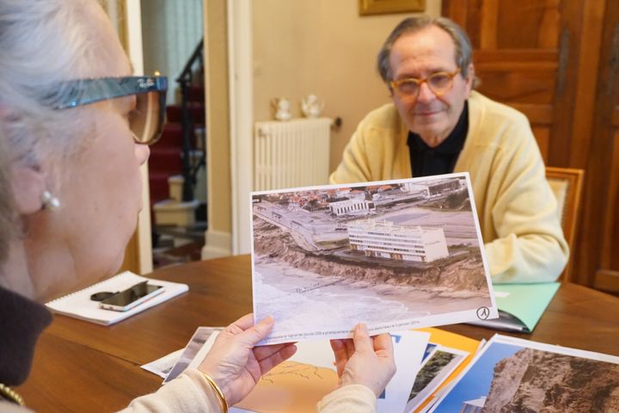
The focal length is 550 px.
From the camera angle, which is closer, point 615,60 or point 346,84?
point 615,60

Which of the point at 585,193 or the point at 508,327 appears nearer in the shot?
the point at 508,327

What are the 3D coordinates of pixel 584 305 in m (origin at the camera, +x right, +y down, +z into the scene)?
(0.57, 0.21, 1.14)

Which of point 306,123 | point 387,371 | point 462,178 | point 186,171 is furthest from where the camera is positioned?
point 186,171

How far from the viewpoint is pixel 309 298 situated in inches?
32.9

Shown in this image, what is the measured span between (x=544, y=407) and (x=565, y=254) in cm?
76

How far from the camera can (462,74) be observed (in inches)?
63.2

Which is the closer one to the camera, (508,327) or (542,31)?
(508,327)

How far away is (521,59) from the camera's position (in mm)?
2609

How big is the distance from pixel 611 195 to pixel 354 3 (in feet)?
6.24

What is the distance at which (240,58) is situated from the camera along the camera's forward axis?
3.22 metres

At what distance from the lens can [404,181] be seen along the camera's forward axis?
0.90m

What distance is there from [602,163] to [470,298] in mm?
2082

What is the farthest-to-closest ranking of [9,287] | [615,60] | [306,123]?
[306,123] → [615,60] → [9,287]

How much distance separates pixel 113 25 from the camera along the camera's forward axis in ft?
2.16

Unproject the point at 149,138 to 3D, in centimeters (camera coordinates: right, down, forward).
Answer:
(-21, -9, 72)

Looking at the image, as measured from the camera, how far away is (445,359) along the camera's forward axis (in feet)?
3.01

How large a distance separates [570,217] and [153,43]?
4.71 metres

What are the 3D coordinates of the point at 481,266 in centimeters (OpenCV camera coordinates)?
(27, 9, 85)

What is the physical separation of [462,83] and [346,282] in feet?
3.24

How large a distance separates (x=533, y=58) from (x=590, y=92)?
297 mm

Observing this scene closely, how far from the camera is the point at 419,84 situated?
1.57 metres

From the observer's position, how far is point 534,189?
1479 millimetres
